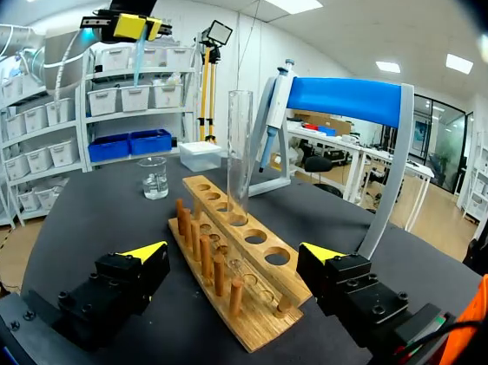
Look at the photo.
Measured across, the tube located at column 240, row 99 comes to 0.019 metres.
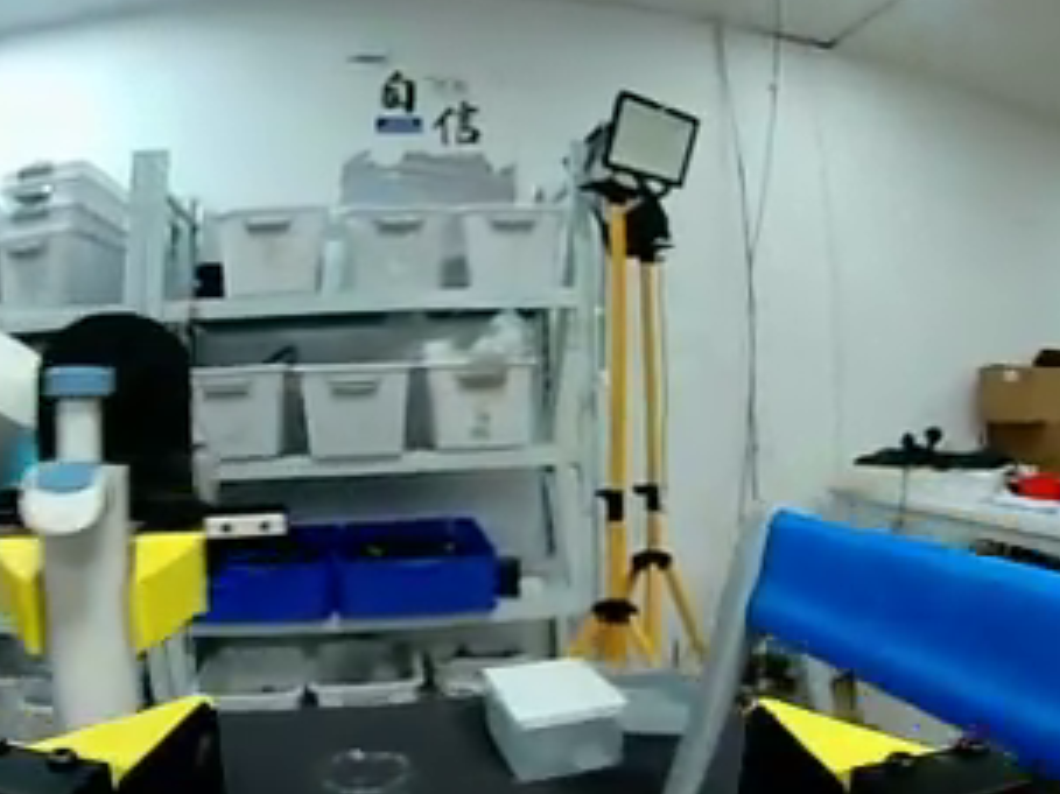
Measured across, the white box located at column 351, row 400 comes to 0.251 metres.
